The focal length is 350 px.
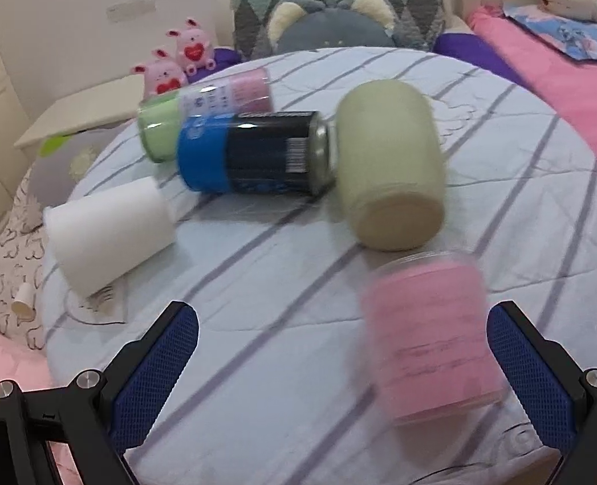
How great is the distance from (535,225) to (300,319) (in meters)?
0.17

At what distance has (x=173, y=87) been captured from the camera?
0.68m

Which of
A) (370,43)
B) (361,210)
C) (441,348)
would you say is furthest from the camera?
(370,43)

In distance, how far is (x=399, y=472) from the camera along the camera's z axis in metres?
0.14

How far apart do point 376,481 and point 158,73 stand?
778mm

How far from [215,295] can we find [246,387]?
2.63 inches

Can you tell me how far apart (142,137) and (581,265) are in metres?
0.37

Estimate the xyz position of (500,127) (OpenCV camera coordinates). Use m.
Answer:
(0.193, -0.108, 0.283)

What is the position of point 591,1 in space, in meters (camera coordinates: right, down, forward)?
(0.924, -0.754, 0.617)

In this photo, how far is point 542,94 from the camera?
0.59 metres

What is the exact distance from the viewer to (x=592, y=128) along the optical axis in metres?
0.48

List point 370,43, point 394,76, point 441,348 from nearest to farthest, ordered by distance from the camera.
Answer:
point 441,348
point 394,76
point 370,43

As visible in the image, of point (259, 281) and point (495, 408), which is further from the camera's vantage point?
point (259, 281)

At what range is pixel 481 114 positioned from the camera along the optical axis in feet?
0.99

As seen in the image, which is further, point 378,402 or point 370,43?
point 370,43

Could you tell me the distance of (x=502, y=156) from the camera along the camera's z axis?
25.8 cm

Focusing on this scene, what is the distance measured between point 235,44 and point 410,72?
0.79 meters

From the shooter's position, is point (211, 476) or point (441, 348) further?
point (211, 476)

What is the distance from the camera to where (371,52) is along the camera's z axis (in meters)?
0.44

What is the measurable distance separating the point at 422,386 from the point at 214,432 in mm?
112

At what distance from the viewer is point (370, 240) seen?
0.21m

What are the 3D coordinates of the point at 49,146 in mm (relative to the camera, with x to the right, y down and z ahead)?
(-960, -326, 1055)

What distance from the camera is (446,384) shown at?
117mm
